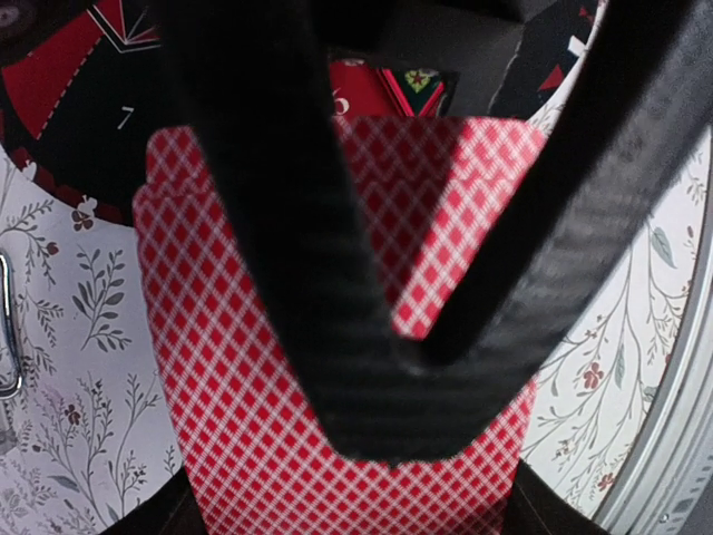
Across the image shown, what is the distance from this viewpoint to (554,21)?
0.172m

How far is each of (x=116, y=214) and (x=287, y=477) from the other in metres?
0.177

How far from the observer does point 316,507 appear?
6.0 cm

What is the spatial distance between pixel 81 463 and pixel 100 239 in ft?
0.518

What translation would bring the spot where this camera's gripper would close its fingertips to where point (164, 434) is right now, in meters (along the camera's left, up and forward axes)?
(0.111, -0.048, 0.094)

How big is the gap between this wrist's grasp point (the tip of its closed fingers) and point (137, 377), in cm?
15.3

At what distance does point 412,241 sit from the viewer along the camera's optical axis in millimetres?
53

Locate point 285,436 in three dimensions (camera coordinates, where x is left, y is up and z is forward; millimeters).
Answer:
(11, -29, 58)

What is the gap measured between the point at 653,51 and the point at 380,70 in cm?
16.5

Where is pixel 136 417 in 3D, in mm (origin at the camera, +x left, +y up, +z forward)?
(128, -92, 187)

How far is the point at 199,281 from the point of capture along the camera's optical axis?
0.176 feet

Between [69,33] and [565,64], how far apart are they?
307mm

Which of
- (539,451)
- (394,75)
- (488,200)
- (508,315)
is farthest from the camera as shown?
(539,451)

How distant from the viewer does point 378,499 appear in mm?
60

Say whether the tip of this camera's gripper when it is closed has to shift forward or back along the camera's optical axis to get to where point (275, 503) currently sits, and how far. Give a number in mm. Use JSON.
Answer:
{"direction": "back", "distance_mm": 33}

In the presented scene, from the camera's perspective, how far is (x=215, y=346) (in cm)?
5.5

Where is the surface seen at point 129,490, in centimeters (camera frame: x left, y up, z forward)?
(14.9, -15.2, 19.1)

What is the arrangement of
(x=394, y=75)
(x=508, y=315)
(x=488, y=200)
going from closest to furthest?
(x=508, y=315) < (x=488, y=200) < (x=394, y=75)

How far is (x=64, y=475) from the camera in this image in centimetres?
19.0

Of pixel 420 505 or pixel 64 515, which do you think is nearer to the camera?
pixel 420 505

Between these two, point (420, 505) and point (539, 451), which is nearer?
point (420, 505)

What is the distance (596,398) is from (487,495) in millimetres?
183

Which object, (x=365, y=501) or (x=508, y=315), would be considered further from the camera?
(x=365, y=501)

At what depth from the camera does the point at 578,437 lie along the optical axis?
192 millimetres

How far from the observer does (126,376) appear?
0.606 feet

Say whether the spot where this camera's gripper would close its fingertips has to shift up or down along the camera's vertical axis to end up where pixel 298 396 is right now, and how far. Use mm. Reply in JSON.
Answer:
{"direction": "up", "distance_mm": 31}

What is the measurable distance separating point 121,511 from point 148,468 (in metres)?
0.057
